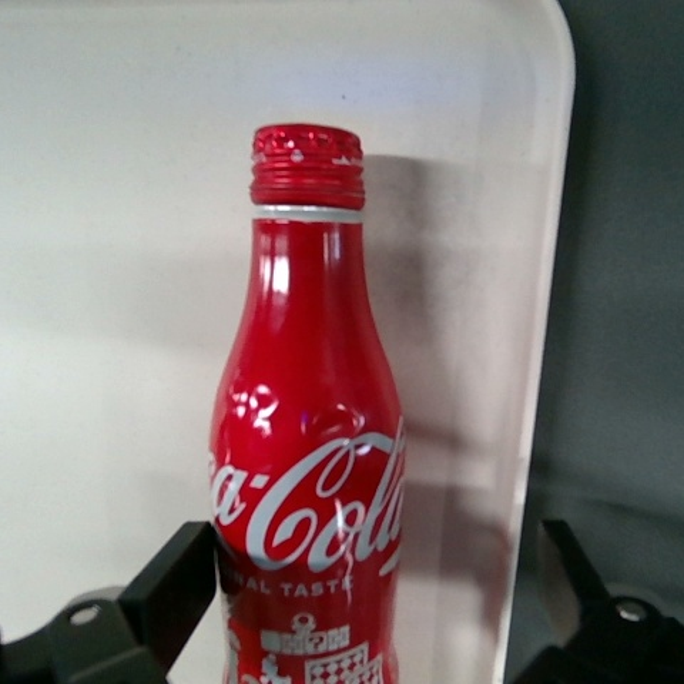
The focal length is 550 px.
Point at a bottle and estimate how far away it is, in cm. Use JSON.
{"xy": [308, 438], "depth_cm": 12.4}
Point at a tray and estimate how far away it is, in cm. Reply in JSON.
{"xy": [100, 120], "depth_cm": 19.0}
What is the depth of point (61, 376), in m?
0.210
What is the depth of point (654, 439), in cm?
16.4
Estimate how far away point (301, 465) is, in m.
0.124
